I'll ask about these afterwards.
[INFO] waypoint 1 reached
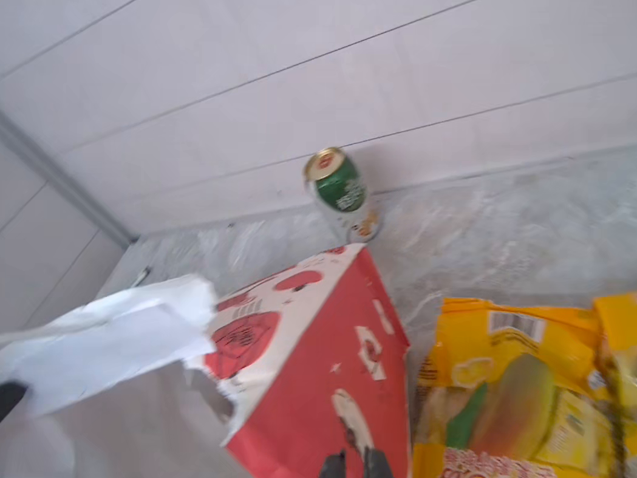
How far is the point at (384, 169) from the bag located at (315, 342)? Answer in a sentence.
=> The distance is about 394 millimeters.
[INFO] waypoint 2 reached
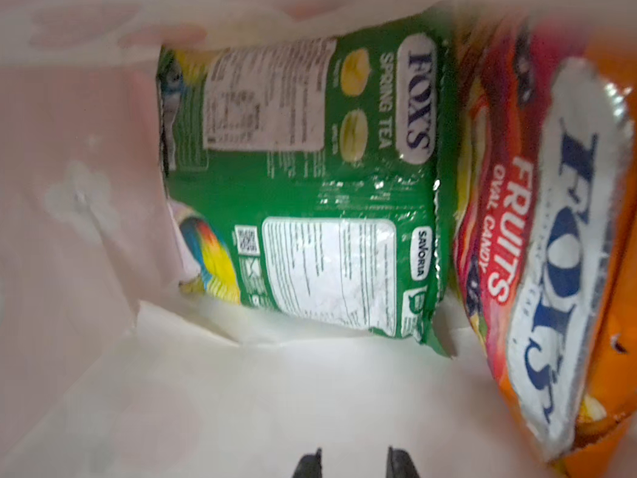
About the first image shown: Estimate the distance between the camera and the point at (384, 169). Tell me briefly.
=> Depth: 587 millimeters.
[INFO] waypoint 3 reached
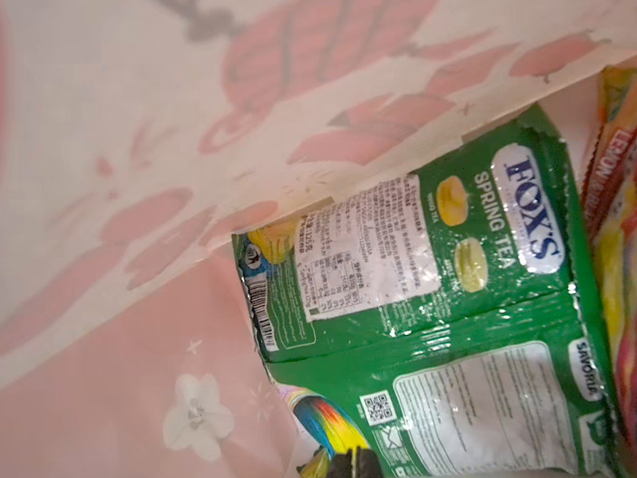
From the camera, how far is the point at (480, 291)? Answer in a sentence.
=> It's roughly 140 millimeters from the lens.
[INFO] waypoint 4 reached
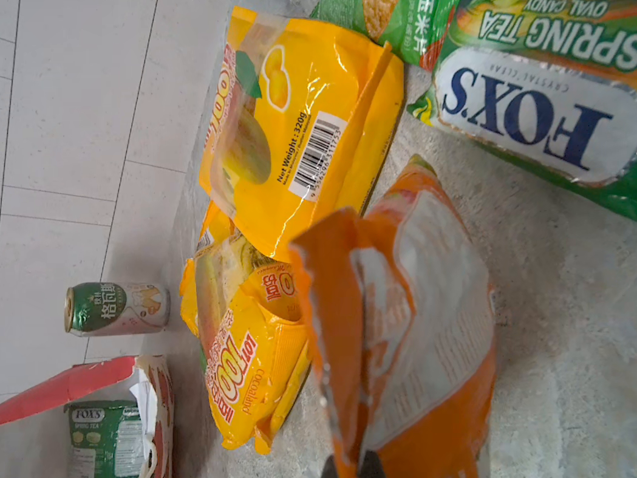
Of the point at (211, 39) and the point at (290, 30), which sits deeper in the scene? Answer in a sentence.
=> The point at (211, 39) is deeper.
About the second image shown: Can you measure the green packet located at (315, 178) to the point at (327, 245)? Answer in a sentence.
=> I'd say 26 millimeters.
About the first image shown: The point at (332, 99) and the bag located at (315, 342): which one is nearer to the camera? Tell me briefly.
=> Should be the bag located at (315, 342).
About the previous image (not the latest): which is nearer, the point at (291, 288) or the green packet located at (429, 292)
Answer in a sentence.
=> I'd say the green packet located at (429, 292).
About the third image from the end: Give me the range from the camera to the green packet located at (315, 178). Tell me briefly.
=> Somewhere near 161 millimeters.
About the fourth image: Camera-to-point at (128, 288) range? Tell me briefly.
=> Close to 563 millimeters.
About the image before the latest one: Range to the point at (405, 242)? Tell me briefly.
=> Looks like 149 millimeters.
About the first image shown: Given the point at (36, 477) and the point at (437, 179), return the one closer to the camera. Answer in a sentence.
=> The point at (36, 477) is closer.
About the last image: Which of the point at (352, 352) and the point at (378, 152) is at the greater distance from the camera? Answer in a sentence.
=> It would be the point at (378, 152).
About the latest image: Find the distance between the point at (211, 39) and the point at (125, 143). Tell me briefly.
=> Estimated: 169 millimeters.
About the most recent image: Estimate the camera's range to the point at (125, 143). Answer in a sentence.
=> Its depth is about 560 millimeters.
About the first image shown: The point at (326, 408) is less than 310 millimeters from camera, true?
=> yep
